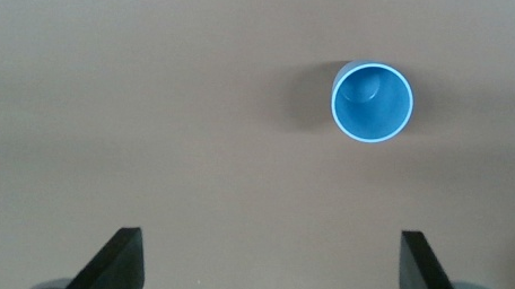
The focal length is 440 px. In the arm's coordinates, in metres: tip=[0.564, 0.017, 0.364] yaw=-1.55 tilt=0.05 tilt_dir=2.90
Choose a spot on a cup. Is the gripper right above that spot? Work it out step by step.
Cup: pixel (373, 99)
Going straight down, the gripper lands at: (296, 82)
Gap right in the picture ≈ 0.091 m
Gap up in the picture ≈ -0.020 m
Picture right, in the arm's axes = (cos(yaw), sin(yaw)) = (cos(-1.55), sin(-1.55)) = (0.021, -1.000)
Picture up, in the arm's axes = (-sin(yaw), cos(yaw)) = (1.000, 0.021)
Move = gap right * picture right + gap up * picture up = 0.091 * (0.021, -1.000) + (-0.020) * (1.000, 0.021) = (-0.018, -0.091) m
Target = tip + move = (0.564, 0.017) + (-0.018, -0.091) = (0.546, -0.074) m
Distance to move = sqrt((-0.018)^2 + (-0.091)^2) = 0.093 m
Lined up (within 0.02 m)? 0.093 >= 0.02, so no
